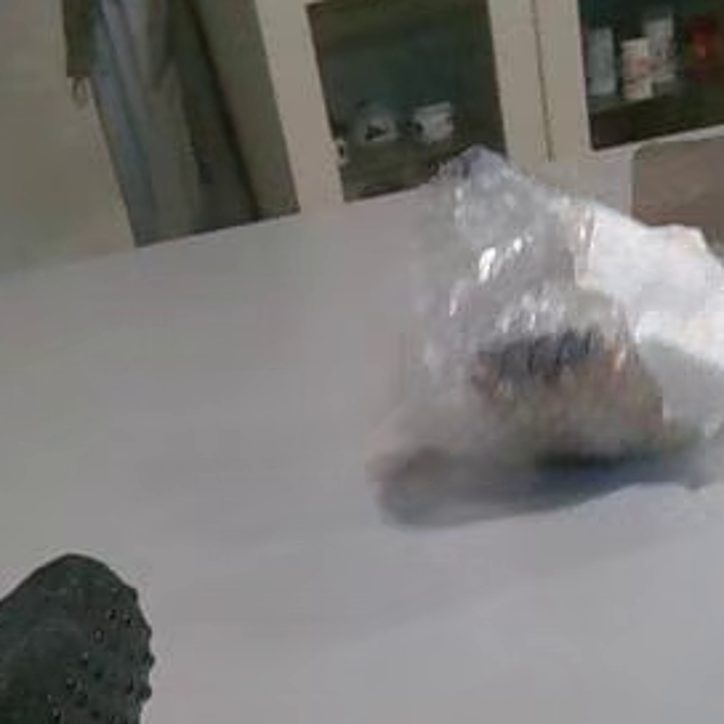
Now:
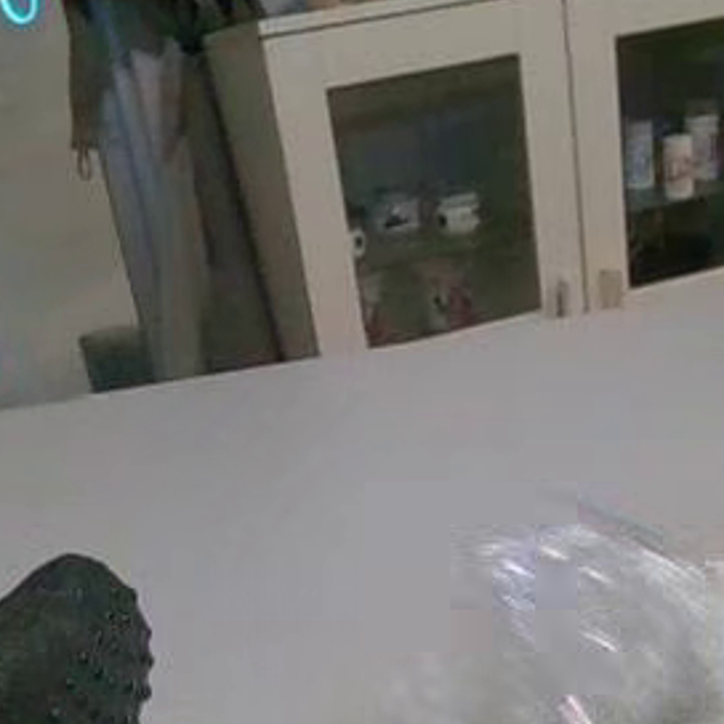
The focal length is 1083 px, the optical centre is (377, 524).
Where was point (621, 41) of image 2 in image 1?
out of view
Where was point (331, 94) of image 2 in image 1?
[311, 10]
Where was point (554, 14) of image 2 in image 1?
out of view
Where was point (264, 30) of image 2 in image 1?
out of view
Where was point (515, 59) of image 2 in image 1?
out of view
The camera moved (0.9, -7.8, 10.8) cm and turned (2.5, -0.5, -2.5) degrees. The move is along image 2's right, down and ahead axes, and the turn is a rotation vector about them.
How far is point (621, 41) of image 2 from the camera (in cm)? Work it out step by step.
In image 1: out of view, so can't triangulate
Depth by eye ≈ 121.4 cm
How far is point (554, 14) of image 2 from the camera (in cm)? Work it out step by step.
In image 1: out of view, so can't triangulate
Depth by eye ≈ 115.3 cm
